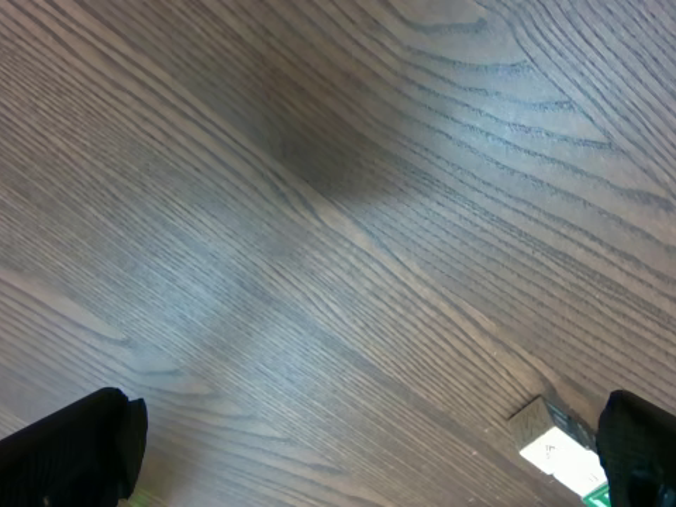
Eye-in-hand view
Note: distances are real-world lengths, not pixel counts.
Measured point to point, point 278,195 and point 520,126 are 13.7 cm apart.
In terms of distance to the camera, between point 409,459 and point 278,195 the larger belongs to point 409,459.
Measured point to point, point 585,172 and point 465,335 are 11.9 cm apart.
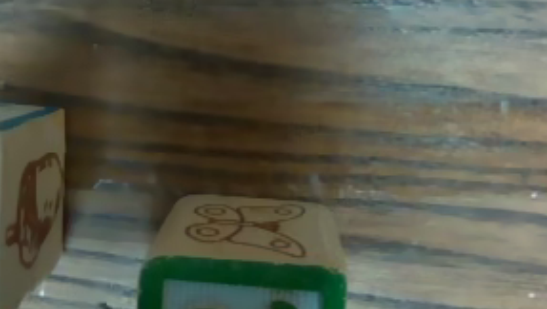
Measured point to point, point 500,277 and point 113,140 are 7.8 cm apart.
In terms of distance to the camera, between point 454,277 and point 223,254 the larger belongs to point 454,277.
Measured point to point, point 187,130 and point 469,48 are 5.3 cm apart.
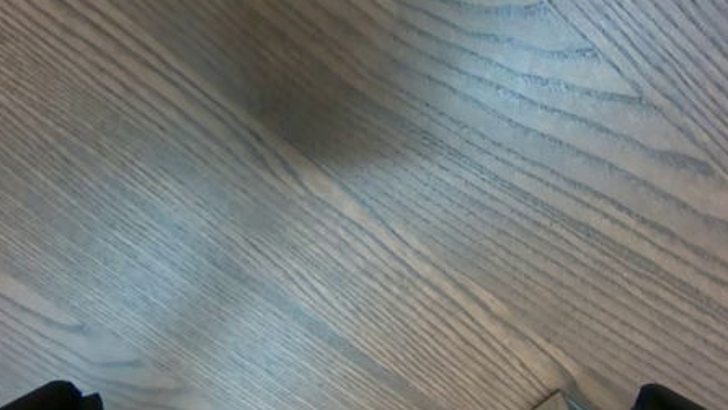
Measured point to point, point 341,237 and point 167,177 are 9.4 cm apart.
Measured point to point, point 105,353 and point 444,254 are 20.6 cm apart.
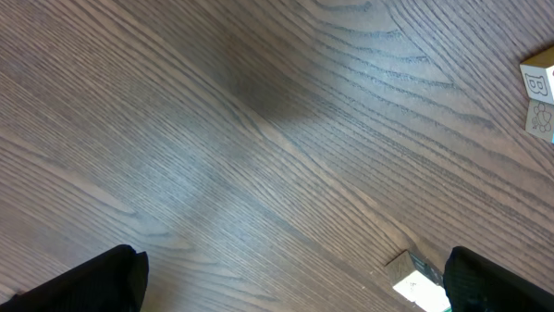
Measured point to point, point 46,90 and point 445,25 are 33.4 cm apart.
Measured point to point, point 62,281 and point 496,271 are 10.4 cm apart.
